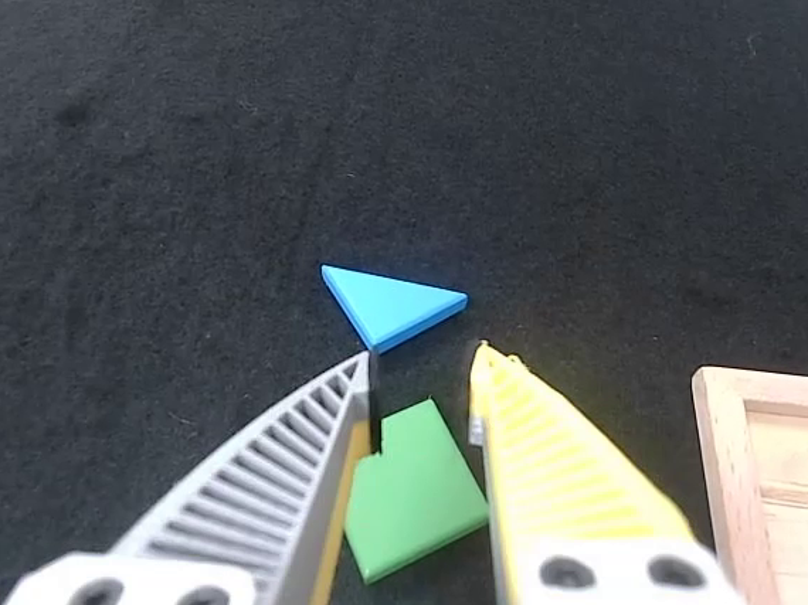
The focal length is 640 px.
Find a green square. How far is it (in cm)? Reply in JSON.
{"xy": [414, 499], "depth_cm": 14.2}
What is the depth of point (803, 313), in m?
0.183
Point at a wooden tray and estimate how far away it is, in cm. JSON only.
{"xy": [723, 469], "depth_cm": 14.9}
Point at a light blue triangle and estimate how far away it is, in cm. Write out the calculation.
Position in the image: (394, 305)
Edge pixels: (380, 355), (395, 279)
Span in pixels = sqrt((395 - 380)**2 + (355 - 279)**2) = 77 px
Actual span ~ 2.1 cm
Distance from the camera = focal length * actual span / span in pixels = 640 * 2.1 / 77 = 17.5 cm
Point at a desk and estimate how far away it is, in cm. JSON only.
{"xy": [187, 101], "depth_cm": 22.6}
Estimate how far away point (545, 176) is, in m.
0.210
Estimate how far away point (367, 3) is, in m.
0.264
